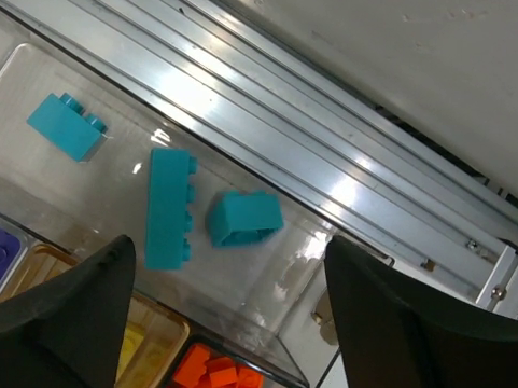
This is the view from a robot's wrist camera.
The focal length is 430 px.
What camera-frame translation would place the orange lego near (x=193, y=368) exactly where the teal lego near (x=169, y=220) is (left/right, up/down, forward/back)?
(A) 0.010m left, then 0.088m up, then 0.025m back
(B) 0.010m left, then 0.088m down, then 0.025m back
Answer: (A) 0.010m left, then 0.088m up, then 0.025m back
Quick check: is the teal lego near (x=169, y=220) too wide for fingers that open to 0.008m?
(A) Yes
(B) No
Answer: (A) Yes
